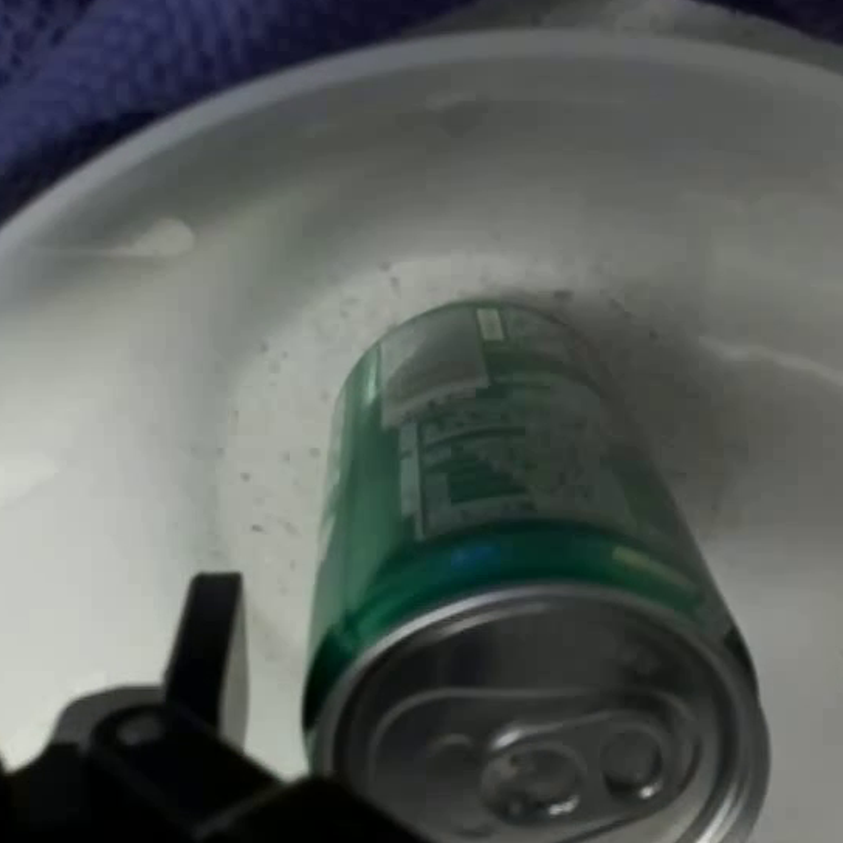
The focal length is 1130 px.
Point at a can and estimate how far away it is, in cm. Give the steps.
Location: (521, 558)
Edge pixels: (315, 589), (708, 571)
Apparent size = sqrt((708 - 315)^2 + (589 - 571)^2) = 393 px
True size ≈ 5.0 cm
Depth = focal length * true size / apparent size = 1130 * 5.0 / 393 = 14.4 cm
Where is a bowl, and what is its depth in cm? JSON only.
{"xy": [16, 484], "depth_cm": 20.4}
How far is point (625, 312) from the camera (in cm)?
21.9
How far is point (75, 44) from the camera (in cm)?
13.3
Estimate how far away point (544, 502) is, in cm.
14.1
